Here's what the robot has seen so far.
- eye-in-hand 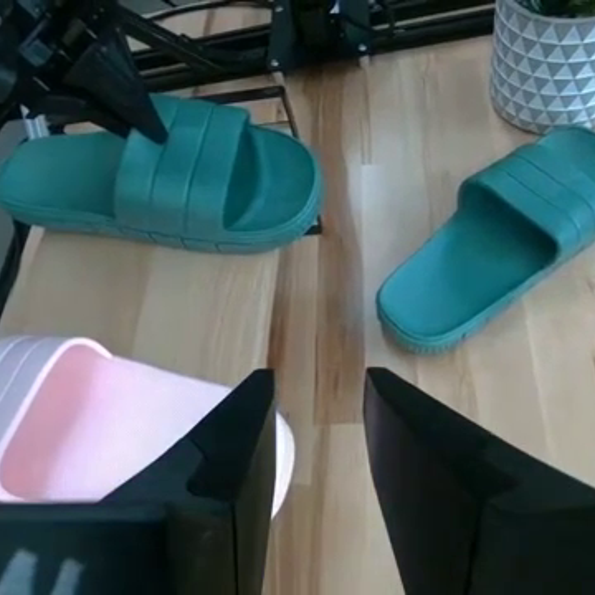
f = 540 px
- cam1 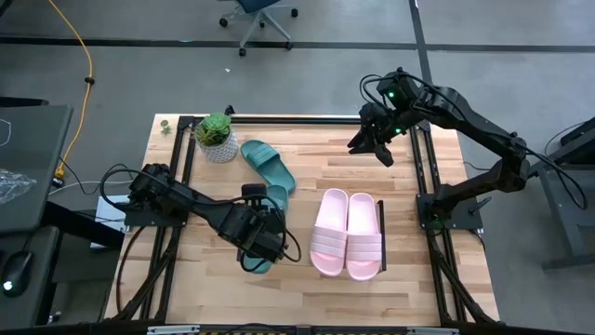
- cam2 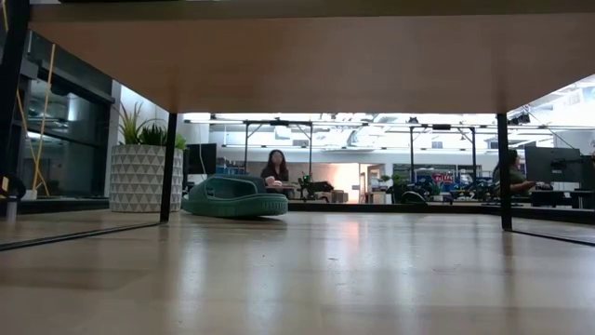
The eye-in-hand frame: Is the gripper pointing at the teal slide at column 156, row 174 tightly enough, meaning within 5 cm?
No.
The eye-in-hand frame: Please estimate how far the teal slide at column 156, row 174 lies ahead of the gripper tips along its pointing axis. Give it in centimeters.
26.4 cm.
